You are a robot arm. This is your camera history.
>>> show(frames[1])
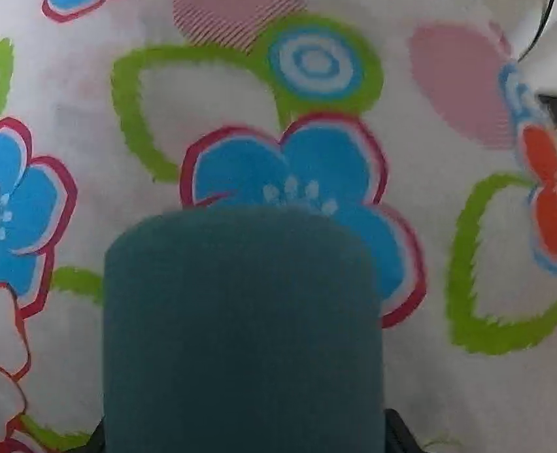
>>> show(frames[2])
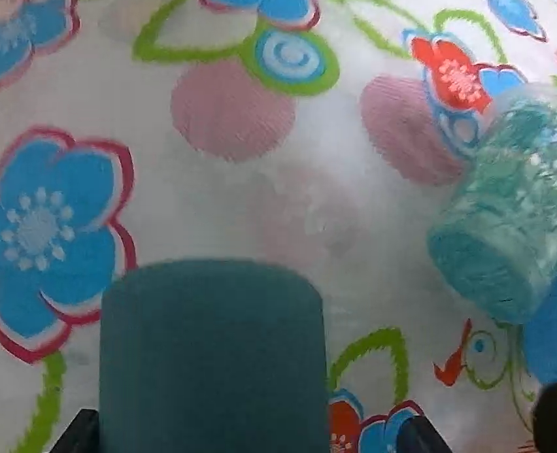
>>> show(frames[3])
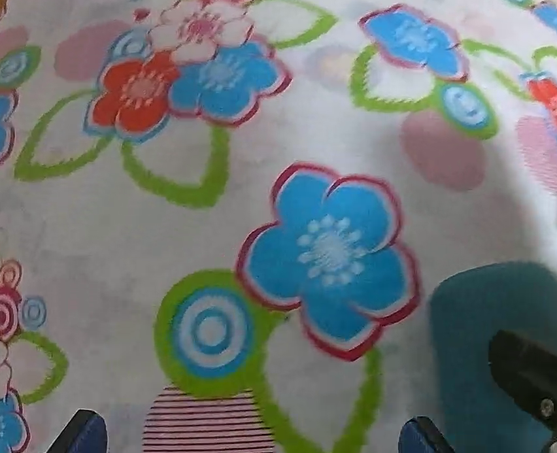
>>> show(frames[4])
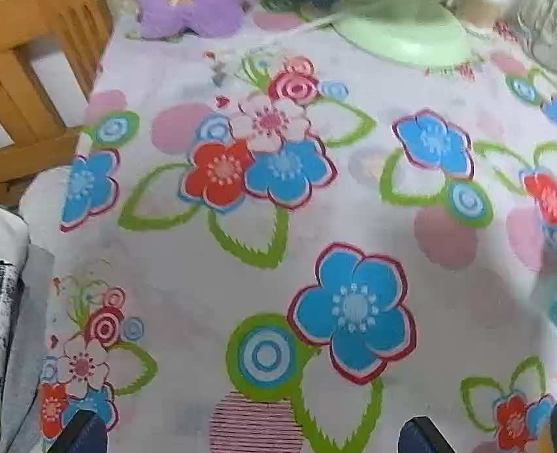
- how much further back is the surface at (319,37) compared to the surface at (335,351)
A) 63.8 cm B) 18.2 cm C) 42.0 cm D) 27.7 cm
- B
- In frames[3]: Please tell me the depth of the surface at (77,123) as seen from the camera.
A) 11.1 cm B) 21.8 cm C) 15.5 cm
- B
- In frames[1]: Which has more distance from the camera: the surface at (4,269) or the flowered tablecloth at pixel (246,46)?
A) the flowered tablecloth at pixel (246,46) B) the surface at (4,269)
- A
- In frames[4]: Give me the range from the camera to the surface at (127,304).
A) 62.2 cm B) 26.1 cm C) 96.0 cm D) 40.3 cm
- B
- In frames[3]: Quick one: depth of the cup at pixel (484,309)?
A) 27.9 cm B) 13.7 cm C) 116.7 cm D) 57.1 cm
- B
